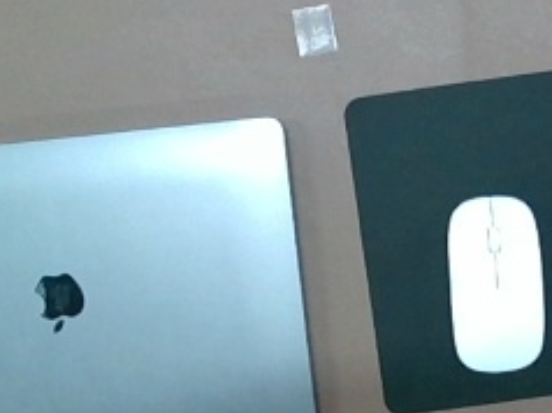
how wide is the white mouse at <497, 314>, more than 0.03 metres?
yes
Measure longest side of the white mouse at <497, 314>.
0.113 metres
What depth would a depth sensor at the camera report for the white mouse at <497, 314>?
0.580 metres
